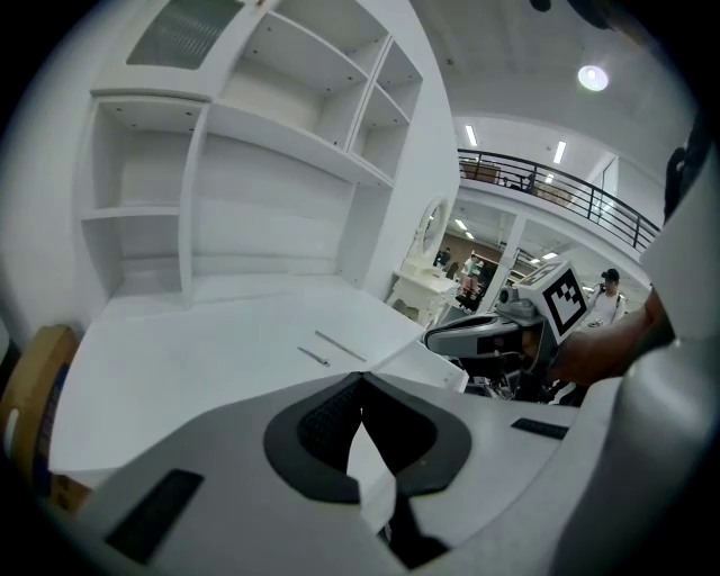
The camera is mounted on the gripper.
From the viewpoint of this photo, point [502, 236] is 141.4 inches away.
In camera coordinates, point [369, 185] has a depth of 29.6 inches.
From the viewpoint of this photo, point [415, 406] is 2.5 inches away.
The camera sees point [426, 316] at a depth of 55.0 inches.
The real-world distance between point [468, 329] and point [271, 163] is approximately 30.6 inches.
